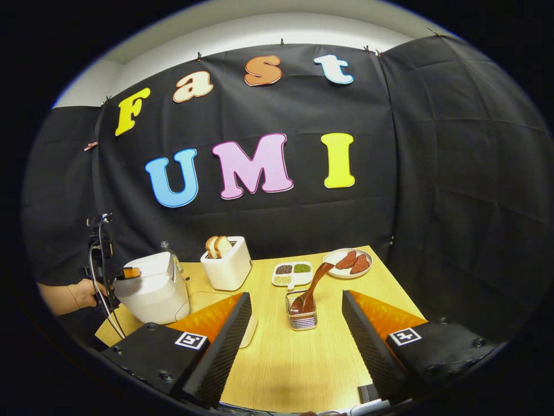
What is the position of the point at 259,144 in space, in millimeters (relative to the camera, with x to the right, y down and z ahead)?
(-86, -344, 842)

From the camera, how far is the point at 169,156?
2.770 feet

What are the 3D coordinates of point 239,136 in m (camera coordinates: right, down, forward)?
(-0.191, -0.398, 0.832)

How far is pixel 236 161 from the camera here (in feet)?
2.834

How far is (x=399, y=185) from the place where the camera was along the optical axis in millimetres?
852

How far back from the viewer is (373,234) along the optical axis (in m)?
0.922

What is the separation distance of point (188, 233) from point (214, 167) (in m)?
0.434

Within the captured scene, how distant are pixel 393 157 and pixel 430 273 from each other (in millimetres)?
732

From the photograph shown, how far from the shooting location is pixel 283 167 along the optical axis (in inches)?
34.08

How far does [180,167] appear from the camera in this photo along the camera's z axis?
0.859 meters

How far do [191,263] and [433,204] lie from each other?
1290 mm

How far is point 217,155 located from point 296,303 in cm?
80.3

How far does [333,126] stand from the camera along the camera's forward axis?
31.68 inches

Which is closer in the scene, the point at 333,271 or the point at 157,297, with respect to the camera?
the point at 157,297

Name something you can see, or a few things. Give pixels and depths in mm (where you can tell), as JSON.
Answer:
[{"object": "wooden spoon", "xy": [313, 284], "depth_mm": 434}, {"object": "wire chopstick holder", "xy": [303, 318]}, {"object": "wooden table", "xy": [293, 364]}, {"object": "cooker", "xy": [153, 292], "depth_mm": 379}, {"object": "toaster", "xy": [226, 264], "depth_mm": 607}]

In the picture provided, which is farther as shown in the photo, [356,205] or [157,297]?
[356,205]

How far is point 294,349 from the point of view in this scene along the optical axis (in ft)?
1.083

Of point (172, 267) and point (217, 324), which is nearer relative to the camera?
point (217, 324)
